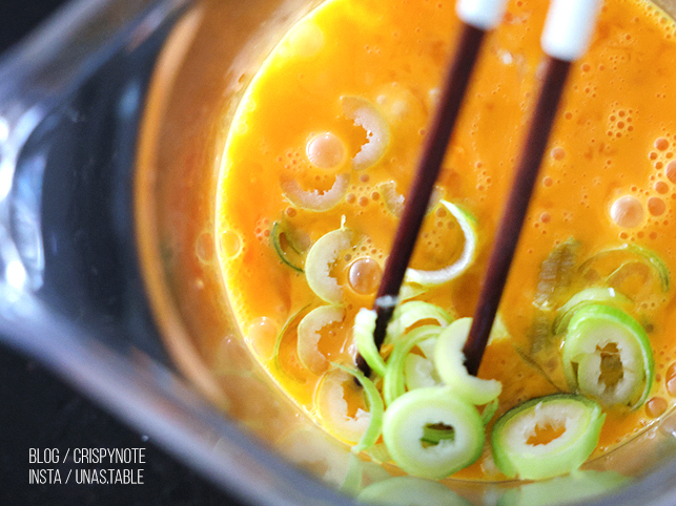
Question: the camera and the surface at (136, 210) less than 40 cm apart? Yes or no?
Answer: yes

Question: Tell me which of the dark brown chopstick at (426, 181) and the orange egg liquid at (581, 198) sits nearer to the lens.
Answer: the dark brown chopstick

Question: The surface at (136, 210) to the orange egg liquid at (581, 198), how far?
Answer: 7.4 cm

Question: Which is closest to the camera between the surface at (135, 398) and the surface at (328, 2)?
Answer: the surface at (135, 398)

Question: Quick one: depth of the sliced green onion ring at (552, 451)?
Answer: 17.4 cm

